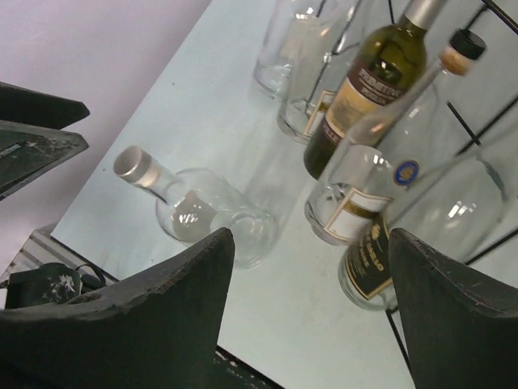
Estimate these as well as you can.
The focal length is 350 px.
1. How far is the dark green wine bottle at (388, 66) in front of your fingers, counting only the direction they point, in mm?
240 mm
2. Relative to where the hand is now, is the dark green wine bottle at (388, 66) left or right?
right
